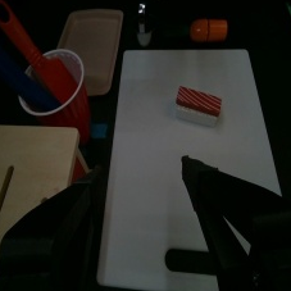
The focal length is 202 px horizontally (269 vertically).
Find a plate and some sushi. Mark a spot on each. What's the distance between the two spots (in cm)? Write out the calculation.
Plate: pixel (89, 33), depth ≈ 45.1 cm
Sushi: pixel (199, 105), depth ≈ 31.5 cm
Offset across the image ≈ 24.9 cm
Depth offset = 45.1 - 31.5 = 13.6 cm
Total distance = √(offset across the image² + depth offset²) = √(24.9² + 13.6²) = 28.4 cm
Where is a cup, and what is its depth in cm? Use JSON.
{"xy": [76, 116], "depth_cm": 28.0}
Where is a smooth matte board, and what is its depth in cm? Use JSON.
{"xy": [167, 191], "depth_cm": 29.8}
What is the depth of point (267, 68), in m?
0.370
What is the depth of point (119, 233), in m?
0.280
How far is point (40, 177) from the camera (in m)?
0.213
